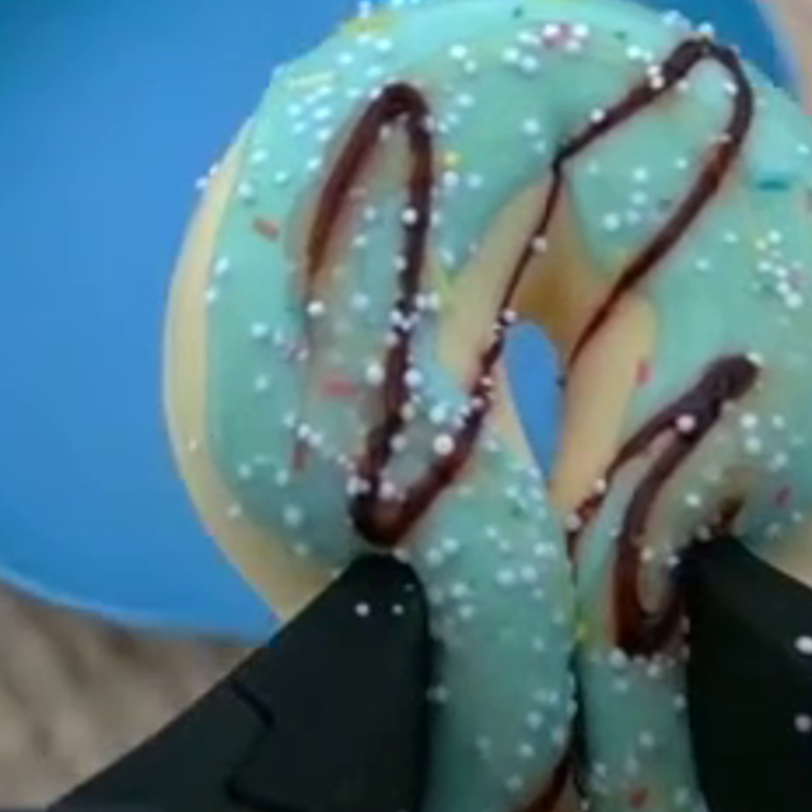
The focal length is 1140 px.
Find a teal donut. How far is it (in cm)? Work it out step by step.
Location: (526, 131)
Opposite edges: (201, 297), (783, 539)
Span in pixels = √((783 - 201)² + (539 - 297)²) = 630 px
True span ≈ 5.4 cm
Depth = focal length · true span / span in pixels = 1140 · 5.4 / 630 = 9.8 cm
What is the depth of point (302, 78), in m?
0.099
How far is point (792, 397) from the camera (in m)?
0.096
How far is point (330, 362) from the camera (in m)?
0.093
